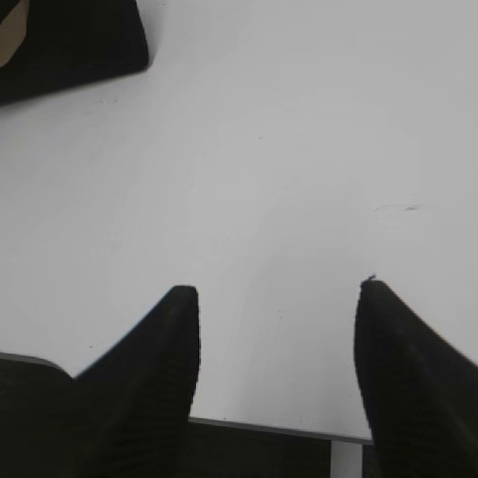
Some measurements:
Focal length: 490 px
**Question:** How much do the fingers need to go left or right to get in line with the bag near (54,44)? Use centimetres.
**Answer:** left 18.1 centimetres

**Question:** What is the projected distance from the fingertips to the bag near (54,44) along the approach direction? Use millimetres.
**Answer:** 339 millimetres

